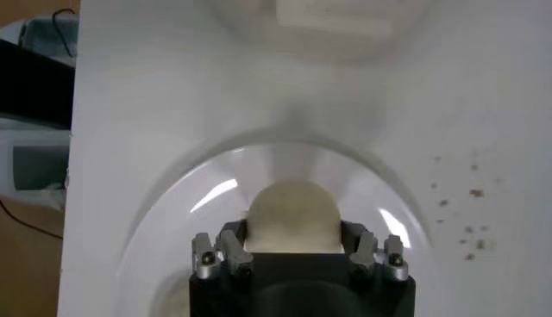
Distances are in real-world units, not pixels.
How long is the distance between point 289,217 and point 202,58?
0.210 meters

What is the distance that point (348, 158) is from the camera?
288mm

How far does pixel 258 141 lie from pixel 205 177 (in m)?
0.069

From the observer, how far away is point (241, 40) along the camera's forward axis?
12.69 inches

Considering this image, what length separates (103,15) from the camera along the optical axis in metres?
0.317

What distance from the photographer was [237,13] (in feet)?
1.069

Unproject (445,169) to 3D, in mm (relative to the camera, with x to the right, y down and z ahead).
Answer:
(190, 11, 320)

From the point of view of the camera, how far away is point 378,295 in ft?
0.439

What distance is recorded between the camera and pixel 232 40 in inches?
12.67

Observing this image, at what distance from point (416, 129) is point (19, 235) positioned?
1236mm

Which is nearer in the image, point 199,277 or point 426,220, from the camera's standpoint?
point 199,277

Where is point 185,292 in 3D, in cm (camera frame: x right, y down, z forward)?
(-9.5, 13.4, 28.4)

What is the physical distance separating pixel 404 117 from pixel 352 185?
0.106 metres

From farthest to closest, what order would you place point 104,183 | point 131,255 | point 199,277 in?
point 104,183
point 131,255
point 199,277

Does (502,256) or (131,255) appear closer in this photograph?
(131,255)

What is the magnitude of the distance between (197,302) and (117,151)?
0.230m

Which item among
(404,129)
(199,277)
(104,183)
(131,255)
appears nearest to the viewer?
(199,277)

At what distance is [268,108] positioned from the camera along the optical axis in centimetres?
31.6

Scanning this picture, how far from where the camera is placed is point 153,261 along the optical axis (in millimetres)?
277

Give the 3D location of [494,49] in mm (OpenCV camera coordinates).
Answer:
(260, -133, 338)

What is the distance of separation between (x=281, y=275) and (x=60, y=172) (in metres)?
0.900

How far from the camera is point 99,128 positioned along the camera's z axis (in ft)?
0.992

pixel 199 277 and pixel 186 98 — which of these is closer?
pixel 199 277
